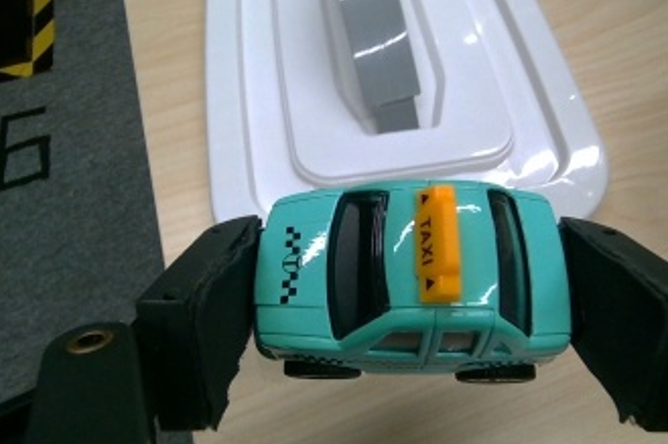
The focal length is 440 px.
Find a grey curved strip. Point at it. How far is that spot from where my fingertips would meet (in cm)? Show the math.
Where the fingertips would meet: at (409, 254), depth ≈ 11.4 cm
Grey curved strip: at (370, 5), depth ≈ 18.1 cm
Forward = object depth - fingertip depth = 18.1 - 11.4 = 6.7 cm
Right of the fingertips ≈ -1.0 cm
Down from the fingertips ≈ -9.8 cm
Total distance = sqrt(forward^2 + right^2 + down^2) = sqrt(6.7^2 + (-1.0)^2 + (-9.8)^2) = 11.9 cm
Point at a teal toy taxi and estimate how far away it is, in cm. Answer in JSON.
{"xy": [411, 282], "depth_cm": 7.9}
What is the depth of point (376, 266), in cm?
8.2
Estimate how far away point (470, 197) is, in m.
0.09
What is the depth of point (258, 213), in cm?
17.6
